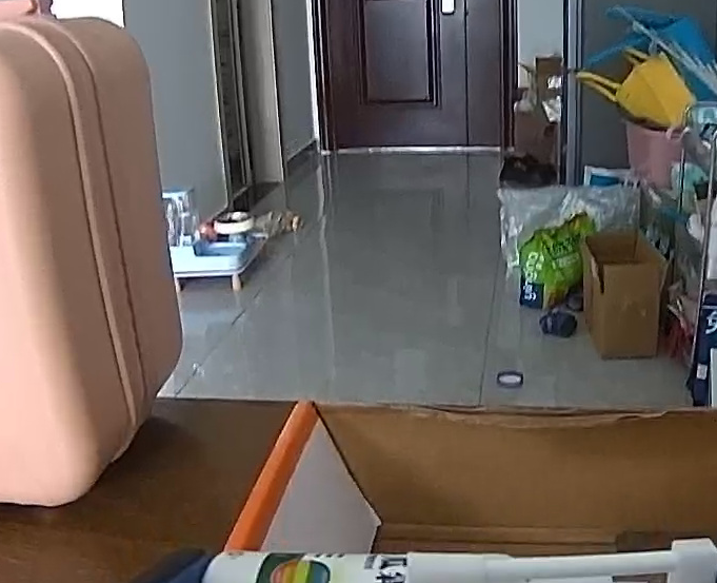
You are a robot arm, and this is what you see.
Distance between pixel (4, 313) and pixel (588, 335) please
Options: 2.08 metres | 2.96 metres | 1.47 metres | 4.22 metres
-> 2.08 metres
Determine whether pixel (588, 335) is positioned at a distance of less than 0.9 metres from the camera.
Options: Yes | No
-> No
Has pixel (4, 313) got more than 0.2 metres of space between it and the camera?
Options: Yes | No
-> Yes
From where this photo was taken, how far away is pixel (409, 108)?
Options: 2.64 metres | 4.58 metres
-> 4.58 metres
